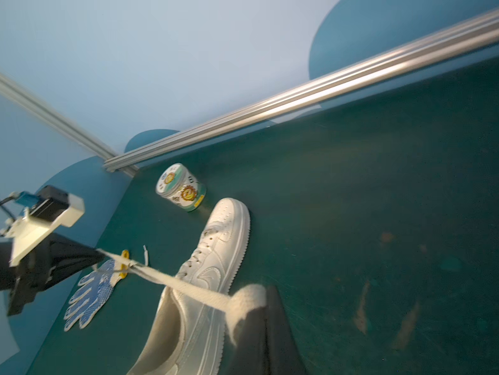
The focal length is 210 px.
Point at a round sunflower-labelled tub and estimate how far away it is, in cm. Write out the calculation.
Location: (178, 187)
Opposite edges: (161, 174), (203, 198)
Span in the image = √((203 − 161)² + (198 − 174)²) = 48 px
Real span ≈ 11.3 cm
Depth = focal length × real span ÷ span in the image = 210 × 11.3 ÷ 48 = 49.4 cm
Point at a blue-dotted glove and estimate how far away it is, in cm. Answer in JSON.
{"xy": [97, 283], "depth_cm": 56.1}
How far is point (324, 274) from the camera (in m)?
0.307
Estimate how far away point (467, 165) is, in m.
0.290
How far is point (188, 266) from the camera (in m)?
0.317
